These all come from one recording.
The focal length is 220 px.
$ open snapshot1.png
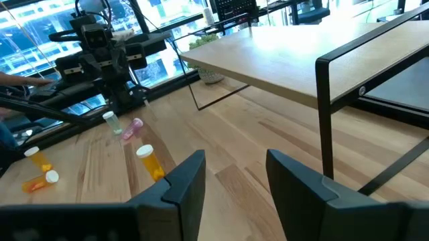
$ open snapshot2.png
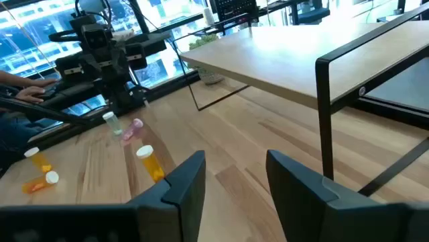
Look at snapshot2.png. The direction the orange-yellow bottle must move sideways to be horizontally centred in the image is right.
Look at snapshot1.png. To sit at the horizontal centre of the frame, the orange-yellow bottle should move right.
